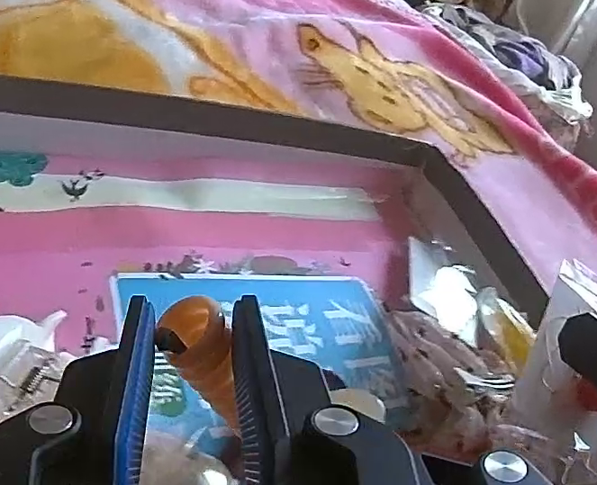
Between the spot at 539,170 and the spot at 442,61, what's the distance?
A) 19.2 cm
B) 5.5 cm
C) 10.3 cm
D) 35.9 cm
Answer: A
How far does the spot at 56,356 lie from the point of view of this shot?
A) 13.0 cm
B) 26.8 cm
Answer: A
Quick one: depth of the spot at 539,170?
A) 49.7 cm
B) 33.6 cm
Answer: A
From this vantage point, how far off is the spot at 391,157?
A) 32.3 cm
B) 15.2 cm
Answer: A
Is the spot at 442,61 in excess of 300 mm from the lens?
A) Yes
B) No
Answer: A
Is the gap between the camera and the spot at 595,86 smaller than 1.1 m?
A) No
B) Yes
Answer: A
